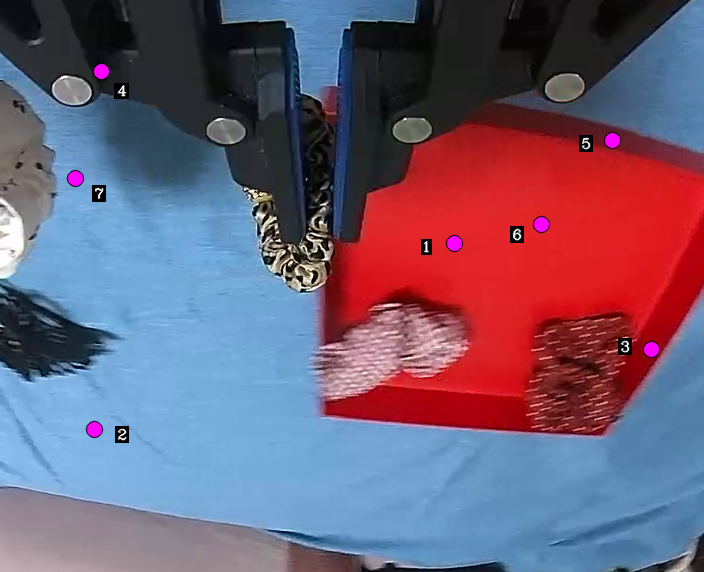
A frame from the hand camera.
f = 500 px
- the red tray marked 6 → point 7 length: 11.0 inches
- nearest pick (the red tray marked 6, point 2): the red tray marked 6
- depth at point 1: 11.4 inches
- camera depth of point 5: 8.4 inches
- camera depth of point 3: 11.8 inches
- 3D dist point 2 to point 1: 16.2 inches
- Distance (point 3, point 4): 13.7 inches
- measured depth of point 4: 2.6 inches
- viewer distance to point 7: 10.5 inches
